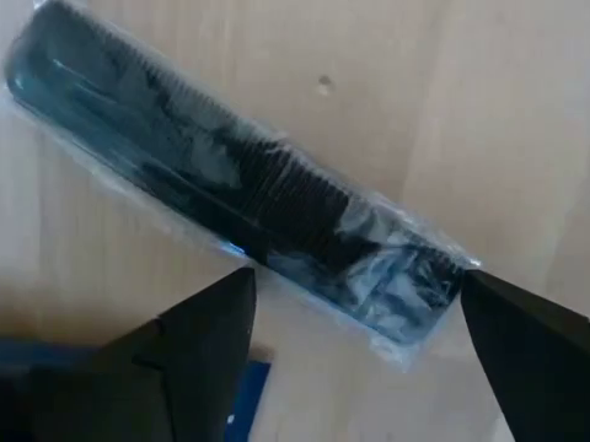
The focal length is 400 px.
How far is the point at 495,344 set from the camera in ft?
0.285

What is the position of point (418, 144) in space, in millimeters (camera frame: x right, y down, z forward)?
(33, -20, 102)

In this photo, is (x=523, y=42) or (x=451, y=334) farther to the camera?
(x=451, y=334)

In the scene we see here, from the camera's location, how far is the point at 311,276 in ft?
0.361

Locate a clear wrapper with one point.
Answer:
(242, 184)

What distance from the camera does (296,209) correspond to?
0.347ft

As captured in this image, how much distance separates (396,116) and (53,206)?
0.311ft

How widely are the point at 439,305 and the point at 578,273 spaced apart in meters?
0.042

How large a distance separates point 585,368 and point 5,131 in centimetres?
13.8

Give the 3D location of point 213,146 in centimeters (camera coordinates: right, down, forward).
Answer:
(-2.1, -1.9, 10.4)

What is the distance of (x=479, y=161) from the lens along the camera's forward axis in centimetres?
10.3

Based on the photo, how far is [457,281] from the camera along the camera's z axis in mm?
108

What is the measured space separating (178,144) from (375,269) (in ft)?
0.200

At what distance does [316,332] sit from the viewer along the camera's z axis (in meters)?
0.119

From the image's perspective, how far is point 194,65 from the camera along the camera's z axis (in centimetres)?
10.1

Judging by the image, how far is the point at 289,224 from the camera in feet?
0.349

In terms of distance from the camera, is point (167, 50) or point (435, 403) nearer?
point (167, 50)
